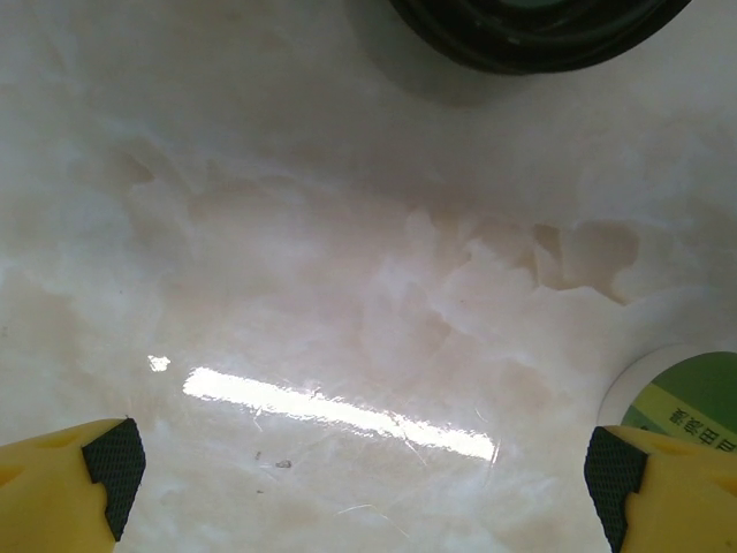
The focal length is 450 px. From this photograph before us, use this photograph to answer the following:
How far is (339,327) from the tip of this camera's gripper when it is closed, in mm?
61

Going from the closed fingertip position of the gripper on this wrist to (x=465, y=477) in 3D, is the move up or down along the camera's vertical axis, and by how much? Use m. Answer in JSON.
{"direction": "down", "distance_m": 0.040}

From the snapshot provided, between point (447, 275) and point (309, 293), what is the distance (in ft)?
0.15

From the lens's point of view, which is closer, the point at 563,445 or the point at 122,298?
the point at 122,298

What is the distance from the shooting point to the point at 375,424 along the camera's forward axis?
0.16 meters

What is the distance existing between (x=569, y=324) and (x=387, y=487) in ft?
0.29

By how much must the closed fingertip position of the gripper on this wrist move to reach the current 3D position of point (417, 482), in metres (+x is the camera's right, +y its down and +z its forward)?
(0.020, 0.041, 0.075)

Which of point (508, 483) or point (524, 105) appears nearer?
point (524, 105)

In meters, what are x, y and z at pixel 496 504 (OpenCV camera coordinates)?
(0.053, 0.087, 0.174)

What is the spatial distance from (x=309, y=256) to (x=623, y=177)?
107mm

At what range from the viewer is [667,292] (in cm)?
16.1

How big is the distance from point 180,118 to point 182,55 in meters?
0.02

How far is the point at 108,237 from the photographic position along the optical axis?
0.449 feet

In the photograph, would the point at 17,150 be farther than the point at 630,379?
No

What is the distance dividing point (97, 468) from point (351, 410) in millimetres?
90

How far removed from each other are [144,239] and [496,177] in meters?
0.11

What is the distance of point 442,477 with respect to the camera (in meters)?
0.17

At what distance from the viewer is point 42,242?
135 mm

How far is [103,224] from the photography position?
13.6cm

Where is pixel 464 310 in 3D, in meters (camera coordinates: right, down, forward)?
(0.035, 0.010, 0.155)

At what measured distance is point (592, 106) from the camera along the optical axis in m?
0.14

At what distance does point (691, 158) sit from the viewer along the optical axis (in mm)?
151

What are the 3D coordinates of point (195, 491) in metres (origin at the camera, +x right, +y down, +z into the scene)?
(-0.059, 0.075, 0.159)

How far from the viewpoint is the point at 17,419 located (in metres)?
0.15

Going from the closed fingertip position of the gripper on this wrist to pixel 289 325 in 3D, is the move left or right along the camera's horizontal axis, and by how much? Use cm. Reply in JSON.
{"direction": "left", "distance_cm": 2.4}
